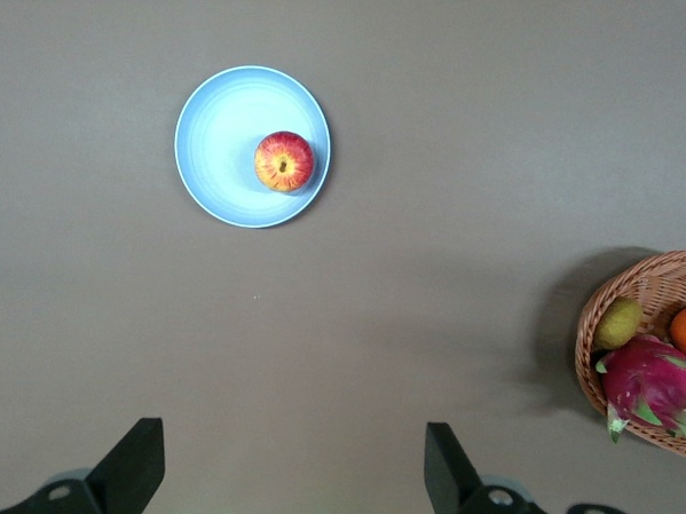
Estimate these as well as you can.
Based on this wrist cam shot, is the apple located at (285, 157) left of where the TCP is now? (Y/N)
Y
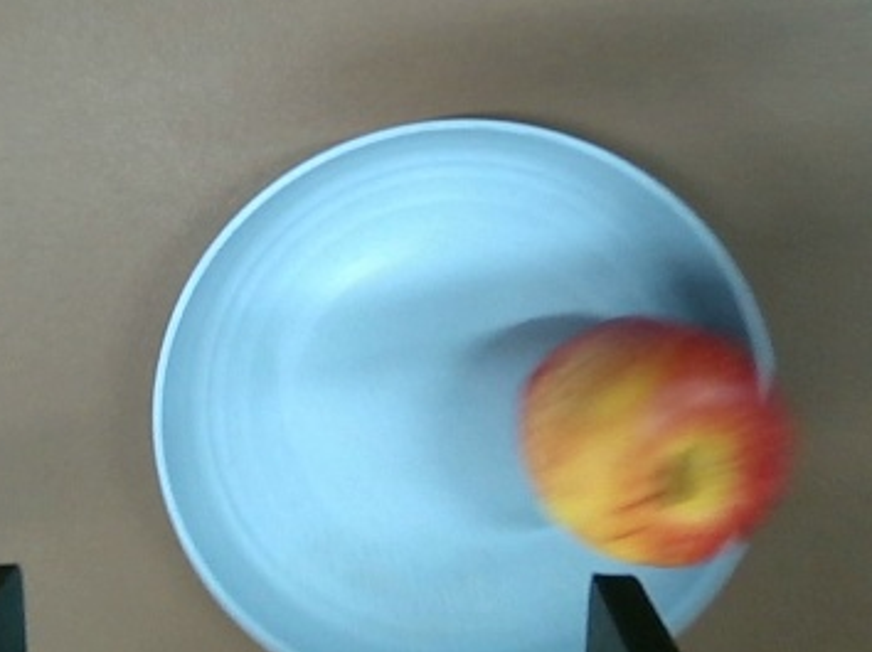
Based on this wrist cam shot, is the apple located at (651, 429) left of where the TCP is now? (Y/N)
N
